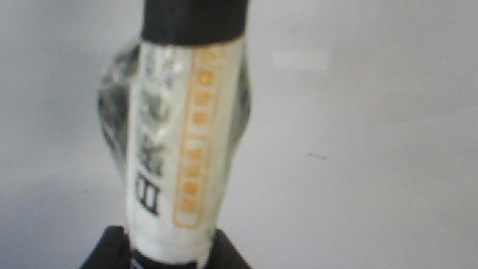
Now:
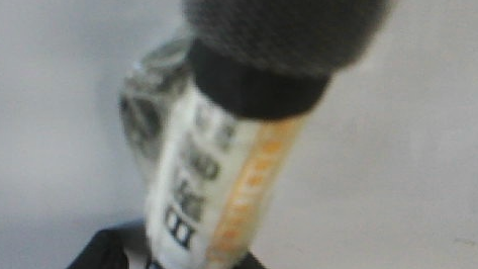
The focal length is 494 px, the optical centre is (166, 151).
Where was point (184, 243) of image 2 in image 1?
moved
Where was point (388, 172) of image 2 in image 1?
hidden
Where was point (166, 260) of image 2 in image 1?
moved
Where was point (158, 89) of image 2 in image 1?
moved
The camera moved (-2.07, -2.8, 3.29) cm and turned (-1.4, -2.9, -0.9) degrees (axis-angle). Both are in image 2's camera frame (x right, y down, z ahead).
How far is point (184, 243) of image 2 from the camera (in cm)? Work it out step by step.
In image 1: it moved, so can't triangulate
Depth ~ 7.9 cm
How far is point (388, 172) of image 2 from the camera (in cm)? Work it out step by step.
In image 1: hidden, so can't triangulate
Depth ~ 11.2 cm
